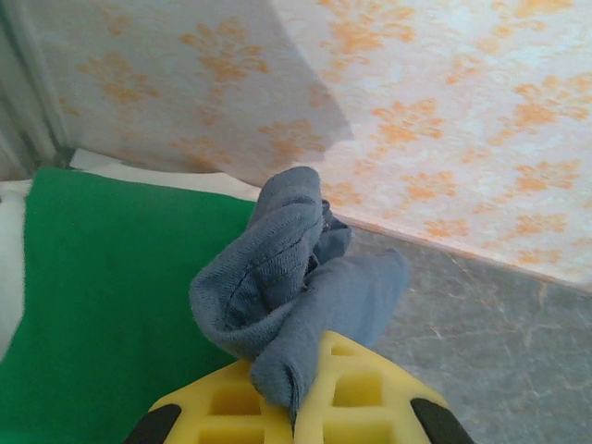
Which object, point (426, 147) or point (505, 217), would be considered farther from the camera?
point (505, 217)

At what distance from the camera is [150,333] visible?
250 millimetres

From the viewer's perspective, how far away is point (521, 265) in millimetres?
484

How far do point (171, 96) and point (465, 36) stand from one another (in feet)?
0.687

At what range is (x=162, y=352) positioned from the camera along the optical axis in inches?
9.77

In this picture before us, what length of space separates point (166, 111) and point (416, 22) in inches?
7.89

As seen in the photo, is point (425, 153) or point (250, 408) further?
point (425, 153)

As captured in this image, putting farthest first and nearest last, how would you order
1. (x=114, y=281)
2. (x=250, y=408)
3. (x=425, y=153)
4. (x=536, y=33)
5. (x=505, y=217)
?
(x=505, y=217) → (x=425, y=153) → (x=114, y=281) → (x=536, y=33) → (x=250, y=408)

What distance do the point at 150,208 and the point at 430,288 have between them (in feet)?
1.054

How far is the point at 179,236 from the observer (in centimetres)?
28.1

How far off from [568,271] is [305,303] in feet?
1.785

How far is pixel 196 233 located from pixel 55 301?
104 millimetres

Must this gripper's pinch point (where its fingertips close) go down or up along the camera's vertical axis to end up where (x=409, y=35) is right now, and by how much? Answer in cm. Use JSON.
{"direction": "up", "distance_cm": 14.5}

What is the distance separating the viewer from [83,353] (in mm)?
233

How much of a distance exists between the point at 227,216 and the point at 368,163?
136 millimetres

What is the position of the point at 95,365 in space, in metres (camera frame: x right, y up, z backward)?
(-0.126, -0.092, -0.233)

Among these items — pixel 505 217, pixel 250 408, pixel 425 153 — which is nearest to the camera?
pixel 250 408

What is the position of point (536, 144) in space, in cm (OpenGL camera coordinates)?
(19.1, 6.1, -28.1)

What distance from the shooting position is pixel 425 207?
38.5 cm

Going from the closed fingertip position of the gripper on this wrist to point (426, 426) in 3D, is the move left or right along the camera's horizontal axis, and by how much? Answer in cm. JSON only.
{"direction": "right", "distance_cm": 1.9}

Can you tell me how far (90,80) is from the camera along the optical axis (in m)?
0.279

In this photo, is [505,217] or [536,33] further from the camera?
[505,217]

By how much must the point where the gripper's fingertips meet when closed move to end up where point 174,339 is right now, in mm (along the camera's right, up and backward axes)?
(-83, -47, -160)

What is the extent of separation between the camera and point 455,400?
0.384 meters

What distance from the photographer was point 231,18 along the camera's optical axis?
0.218m

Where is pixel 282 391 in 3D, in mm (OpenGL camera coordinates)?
(-2, -30, -64)

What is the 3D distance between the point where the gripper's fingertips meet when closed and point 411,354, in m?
0.336
